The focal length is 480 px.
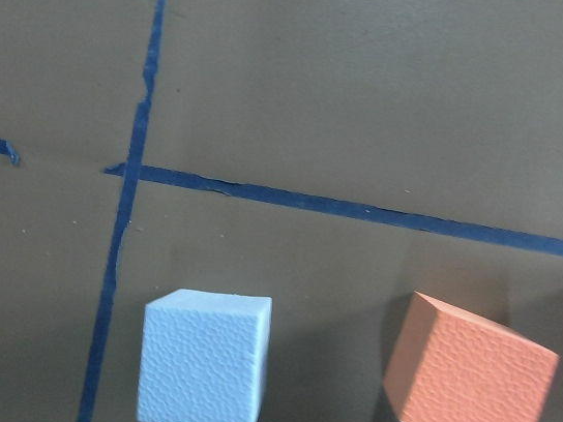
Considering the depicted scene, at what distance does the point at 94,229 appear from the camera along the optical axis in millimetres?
311

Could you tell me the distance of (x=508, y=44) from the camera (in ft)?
0.960

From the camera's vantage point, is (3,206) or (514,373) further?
(3,206)

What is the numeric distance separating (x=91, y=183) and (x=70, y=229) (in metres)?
0.033

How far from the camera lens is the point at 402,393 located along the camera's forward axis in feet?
0.804

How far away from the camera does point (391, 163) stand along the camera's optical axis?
11.70 inches

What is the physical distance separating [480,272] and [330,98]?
14.1cm

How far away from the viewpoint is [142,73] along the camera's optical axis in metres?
0.311

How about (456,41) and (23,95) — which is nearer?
(456,41)

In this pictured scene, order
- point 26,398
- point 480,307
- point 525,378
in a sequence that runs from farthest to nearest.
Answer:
point 26,398 → point 480,307 → point 525,378

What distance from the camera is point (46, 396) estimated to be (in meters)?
0.312

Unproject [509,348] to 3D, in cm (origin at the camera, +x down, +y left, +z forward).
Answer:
(6.6, -11.1, 23.3)

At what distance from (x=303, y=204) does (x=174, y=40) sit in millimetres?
136

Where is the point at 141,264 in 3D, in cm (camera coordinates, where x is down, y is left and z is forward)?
(3.4, 9.0, 30.8)

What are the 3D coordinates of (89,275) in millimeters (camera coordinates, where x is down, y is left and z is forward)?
(42, 124, 311)

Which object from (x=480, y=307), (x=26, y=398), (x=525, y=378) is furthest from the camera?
(x=26, y=398)

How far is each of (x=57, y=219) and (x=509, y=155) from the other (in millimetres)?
290

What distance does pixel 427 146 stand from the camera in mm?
296

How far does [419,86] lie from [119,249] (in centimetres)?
21.7

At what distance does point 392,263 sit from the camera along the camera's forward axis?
0.295 meters

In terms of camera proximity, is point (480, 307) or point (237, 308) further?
point (480, 307)

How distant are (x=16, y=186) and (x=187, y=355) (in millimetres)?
174

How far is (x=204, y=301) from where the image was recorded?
0.269 m
